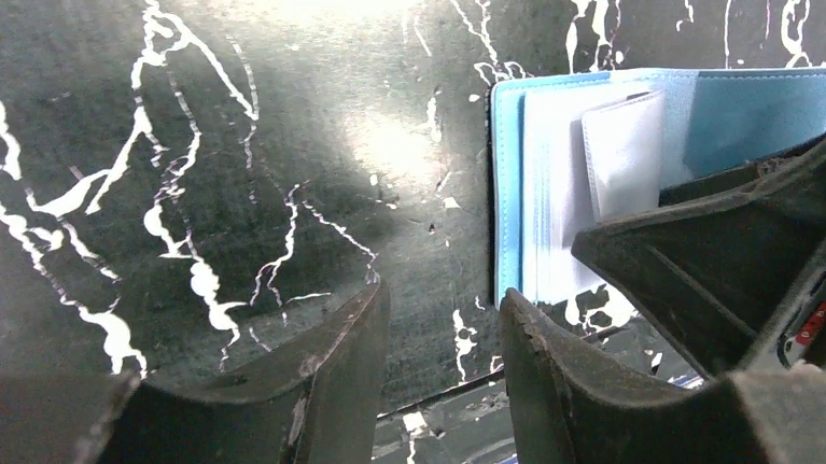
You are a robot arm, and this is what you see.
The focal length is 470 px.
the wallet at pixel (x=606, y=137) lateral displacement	7.2 cm right
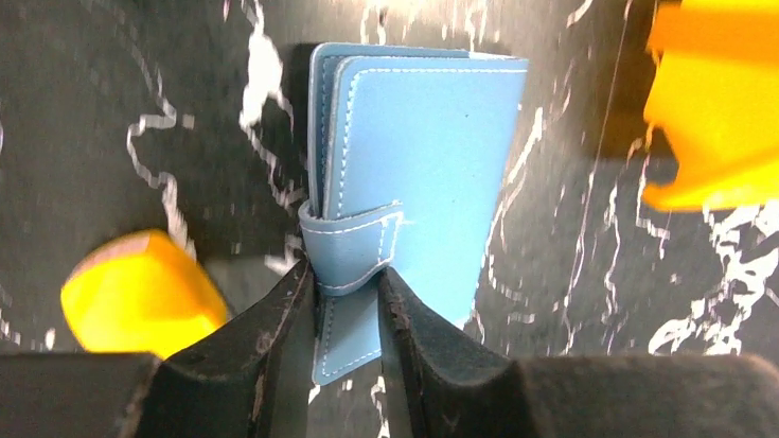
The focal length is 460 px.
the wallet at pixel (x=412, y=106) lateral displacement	1.9 cm right
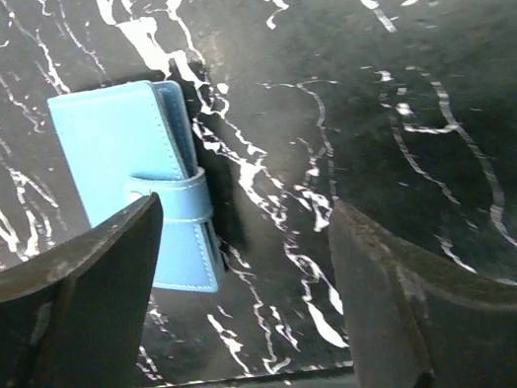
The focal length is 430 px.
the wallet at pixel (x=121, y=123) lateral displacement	5.4 cm left
